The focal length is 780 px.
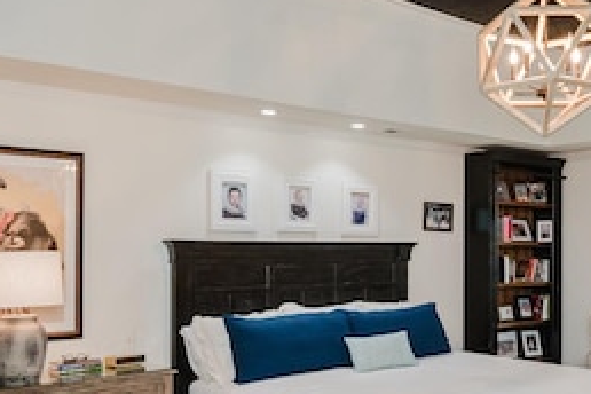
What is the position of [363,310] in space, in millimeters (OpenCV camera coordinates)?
(472, 775, 5252)

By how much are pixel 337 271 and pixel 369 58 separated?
1.56 meters

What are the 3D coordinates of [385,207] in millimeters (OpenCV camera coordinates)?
(739, 85, 6187)

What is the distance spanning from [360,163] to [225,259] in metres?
1.45

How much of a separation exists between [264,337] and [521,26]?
2422mm

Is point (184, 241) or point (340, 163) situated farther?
point (340, 163)

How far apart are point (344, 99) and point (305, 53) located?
0.42 meters

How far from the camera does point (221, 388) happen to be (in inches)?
180

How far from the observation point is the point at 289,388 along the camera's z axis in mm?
4268

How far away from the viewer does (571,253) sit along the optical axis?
6929 millimetres

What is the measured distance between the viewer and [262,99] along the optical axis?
487 cm

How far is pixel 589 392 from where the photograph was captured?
13.2 ft

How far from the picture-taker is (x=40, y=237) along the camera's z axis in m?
4.62

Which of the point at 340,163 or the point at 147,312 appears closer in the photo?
the point at 147,312

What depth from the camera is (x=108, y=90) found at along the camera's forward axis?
4728 millimetres

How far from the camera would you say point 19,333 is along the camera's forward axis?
13.5ft

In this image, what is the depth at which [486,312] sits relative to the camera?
6.42 meters

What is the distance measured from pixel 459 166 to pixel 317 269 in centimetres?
185

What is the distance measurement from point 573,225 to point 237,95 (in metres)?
3.74

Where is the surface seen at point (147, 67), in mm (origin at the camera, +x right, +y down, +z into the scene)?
(-762, -688, 4422)
